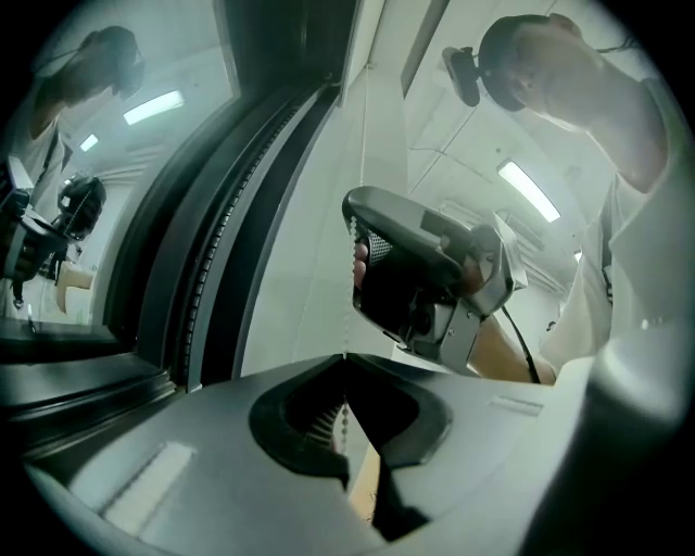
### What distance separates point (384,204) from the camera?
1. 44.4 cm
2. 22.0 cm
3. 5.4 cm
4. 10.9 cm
4.

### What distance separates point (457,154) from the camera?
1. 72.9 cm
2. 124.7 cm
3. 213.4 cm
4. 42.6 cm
2.

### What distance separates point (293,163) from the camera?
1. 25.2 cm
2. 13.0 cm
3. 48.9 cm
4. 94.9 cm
1.

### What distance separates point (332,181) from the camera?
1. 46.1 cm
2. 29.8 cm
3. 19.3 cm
2.

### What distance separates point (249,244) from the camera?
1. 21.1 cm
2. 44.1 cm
1.

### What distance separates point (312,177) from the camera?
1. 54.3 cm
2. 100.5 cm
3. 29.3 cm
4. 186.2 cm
3.

